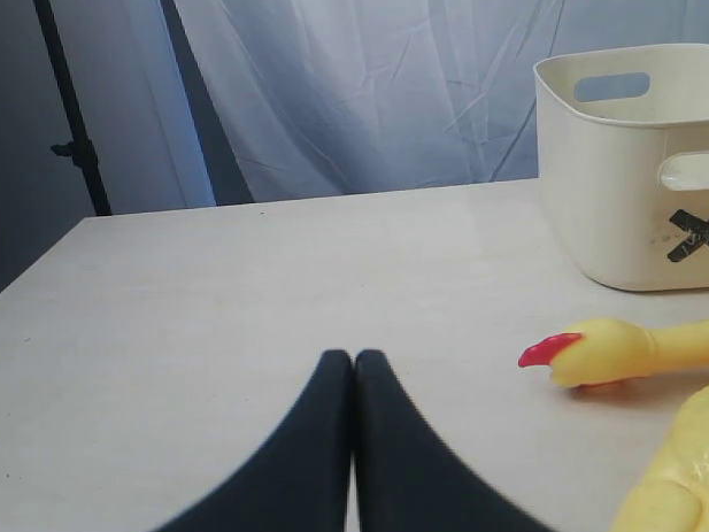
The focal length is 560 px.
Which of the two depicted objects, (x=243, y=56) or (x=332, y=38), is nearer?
(x=332, y=38)

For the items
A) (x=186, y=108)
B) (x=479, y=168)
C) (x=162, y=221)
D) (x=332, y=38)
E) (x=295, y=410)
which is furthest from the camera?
(x=186, y=108)

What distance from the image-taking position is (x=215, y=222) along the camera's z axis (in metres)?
0.691

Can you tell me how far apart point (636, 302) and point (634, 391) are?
0.344ft

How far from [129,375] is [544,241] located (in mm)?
390

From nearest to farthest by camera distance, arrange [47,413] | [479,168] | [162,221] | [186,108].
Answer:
[47,413]
[162,221]
[479,168]
[186,108]

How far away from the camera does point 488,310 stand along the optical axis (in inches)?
18.36

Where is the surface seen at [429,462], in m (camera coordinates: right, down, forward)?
(0.010, 0.026, 0.077)

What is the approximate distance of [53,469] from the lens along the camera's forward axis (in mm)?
379

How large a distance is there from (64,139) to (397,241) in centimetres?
65.1

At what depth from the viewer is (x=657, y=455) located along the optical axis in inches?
10.61

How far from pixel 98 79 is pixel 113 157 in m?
0.136

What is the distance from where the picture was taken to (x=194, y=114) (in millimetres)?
1003

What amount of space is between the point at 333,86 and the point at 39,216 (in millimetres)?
604

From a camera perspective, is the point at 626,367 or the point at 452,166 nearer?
the point at 626,367

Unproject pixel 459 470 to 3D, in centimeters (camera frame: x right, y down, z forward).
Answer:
(1.4, 2.7, 7.6)

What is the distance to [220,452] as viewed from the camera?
0.374m

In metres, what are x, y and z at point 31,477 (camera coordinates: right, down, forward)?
(-0.209, 0.137, 0.376)

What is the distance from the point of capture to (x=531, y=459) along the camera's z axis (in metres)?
0.338

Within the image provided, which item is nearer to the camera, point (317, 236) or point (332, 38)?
point (317, 236)

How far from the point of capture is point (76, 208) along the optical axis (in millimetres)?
1006

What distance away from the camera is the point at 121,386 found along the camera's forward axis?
443mm

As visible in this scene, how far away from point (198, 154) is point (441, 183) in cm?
48.5
